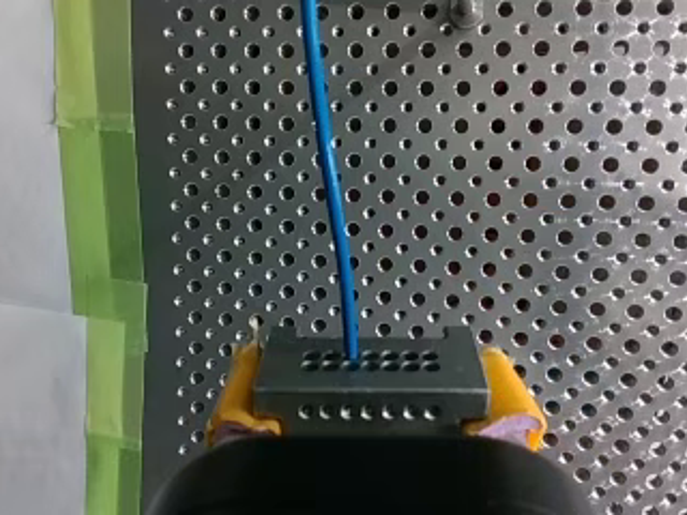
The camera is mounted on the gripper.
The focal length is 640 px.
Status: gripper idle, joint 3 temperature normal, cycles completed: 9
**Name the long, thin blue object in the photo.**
A blue cable or tube

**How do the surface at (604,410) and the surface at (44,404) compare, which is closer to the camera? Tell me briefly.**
The surface at (604,410) is nearer the lens.

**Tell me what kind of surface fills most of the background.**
It is a silvery metal surface perforated with many round holes.

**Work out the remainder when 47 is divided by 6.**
5

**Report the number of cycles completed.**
9 cycles

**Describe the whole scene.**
A blue cable or tube runs down from the top of the view to a dark grey block with rows of holes. Behind it is a shiny metal sheet covered in round holes, with strips of green tape and white paper-like sheets along the left. Orange material sticks out on both sides of the block, above a black shape at the bottom edge.

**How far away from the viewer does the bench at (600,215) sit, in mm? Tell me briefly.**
I'd estimate 352 millimeters.

